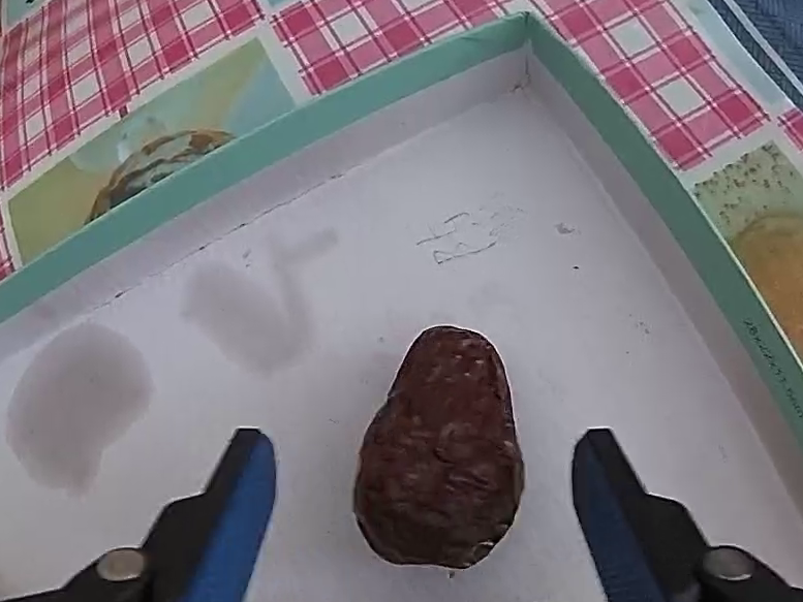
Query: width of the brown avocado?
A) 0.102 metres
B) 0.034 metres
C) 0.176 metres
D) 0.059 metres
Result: B
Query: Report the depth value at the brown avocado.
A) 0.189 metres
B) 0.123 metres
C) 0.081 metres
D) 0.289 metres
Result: B
